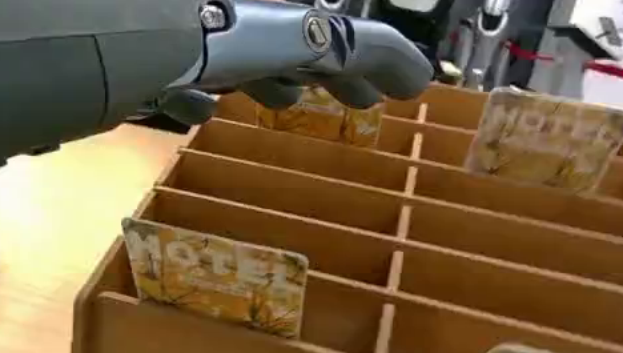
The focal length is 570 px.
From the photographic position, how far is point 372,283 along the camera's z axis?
22.4cm

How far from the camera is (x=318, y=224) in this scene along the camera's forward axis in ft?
0.72

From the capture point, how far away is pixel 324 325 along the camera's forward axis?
208 mm

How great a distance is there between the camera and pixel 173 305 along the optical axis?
0.19m
